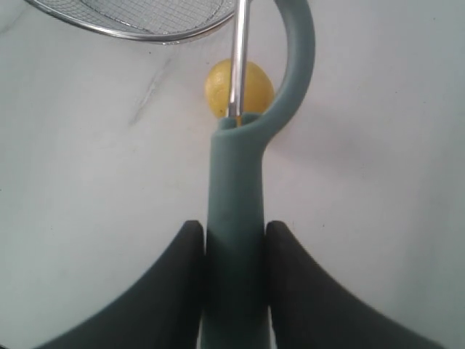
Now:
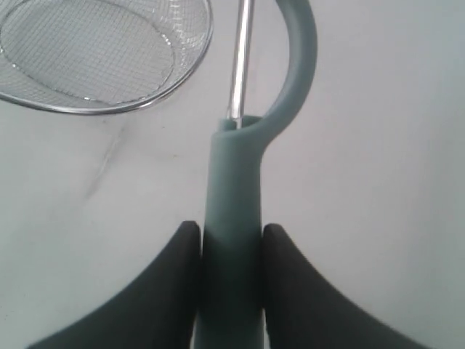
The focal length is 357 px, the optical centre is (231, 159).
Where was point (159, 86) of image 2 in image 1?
[207, 18]
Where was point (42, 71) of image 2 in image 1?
out of view
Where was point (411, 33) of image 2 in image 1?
out of view
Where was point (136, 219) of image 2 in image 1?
[175, 151]
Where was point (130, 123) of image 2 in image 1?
[175, 55]
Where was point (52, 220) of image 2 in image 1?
[96, 143]
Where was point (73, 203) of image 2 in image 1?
[116, 128]
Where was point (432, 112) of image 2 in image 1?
out of view
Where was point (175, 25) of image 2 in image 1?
out of view
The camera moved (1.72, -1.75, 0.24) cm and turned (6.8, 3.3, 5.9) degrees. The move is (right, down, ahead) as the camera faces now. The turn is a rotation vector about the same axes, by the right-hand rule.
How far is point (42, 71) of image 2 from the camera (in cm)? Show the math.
Match in image 1: out of view, so can't triangulate
Depth ≈ 39.0 cm
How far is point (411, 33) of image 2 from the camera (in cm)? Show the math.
Match in image 1: out of view, so can't triangulate
Depth ≈ 39.7 cm
